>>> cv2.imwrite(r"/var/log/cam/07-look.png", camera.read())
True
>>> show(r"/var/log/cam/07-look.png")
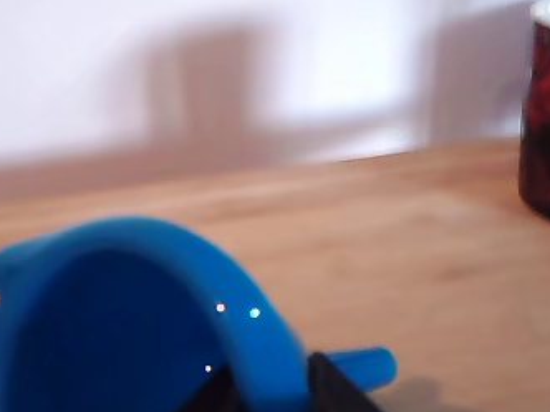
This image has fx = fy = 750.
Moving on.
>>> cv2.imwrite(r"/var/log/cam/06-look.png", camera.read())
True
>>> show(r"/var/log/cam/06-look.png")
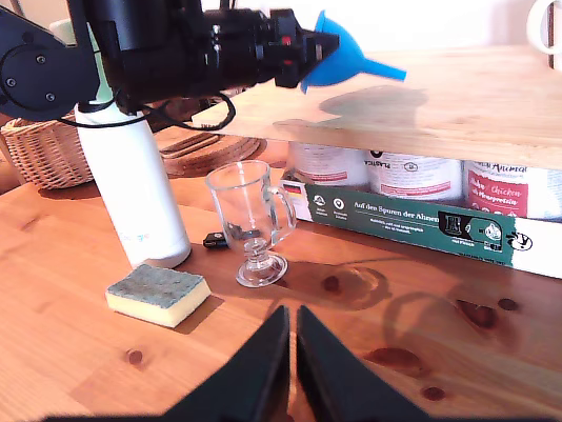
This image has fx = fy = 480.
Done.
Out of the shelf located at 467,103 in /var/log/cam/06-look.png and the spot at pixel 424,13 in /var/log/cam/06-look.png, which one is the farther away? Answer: the spot at pixel 424,13 in /var/log/cam/06-look.png
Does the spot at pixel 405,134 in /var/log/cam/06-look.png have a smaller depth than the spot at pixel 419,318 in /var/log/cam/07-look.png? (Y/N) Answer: N
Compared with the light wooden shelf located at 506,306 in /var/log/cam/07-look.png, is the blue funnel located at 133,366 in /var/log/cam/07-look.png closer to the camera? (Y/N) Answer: Y
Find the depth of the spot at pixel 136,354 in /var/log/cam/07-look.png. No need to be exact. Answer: approximately 160 mm
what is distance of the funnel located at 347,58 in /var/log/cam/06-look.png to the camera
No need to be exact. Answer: approximately 447 mm
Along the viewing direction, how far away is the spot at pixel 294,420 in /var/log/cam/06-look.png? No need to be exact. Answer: approximately 331 mm
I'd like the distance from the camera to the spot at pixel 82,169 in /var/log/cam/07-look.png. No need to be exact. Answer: approximately 484 mm
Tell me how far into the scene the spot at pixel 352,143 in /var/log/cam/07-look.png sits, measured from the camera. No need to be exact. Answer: approximately 537 mm
